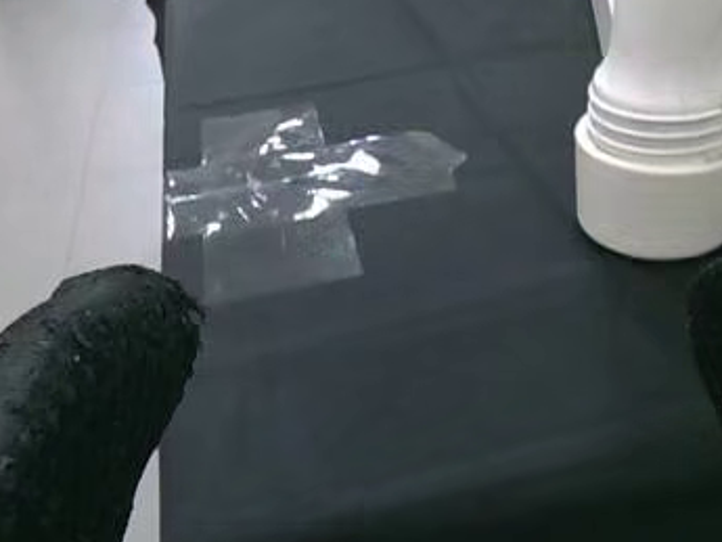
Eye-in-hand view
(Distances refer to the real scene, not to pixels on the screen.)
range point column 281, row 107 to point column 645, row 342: 239 mm
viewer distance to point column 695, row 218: 275 mm
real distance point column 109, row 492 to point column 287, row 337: 199 mm
